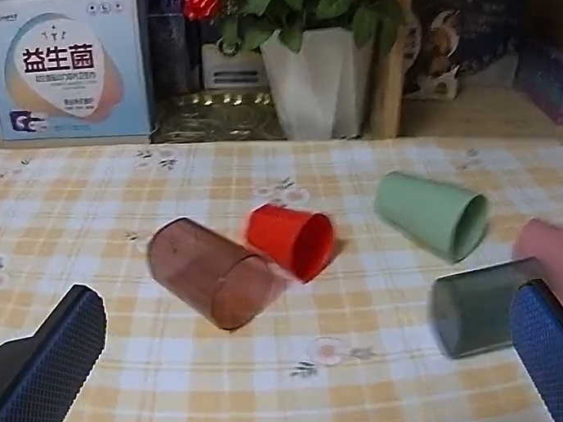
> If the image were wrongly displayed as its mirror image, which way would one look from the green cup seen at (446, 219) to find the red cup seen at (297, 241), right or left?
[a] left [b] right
b
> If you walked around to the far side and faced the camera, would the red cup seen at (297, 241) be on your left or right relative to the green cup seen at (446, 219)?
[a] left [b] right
b
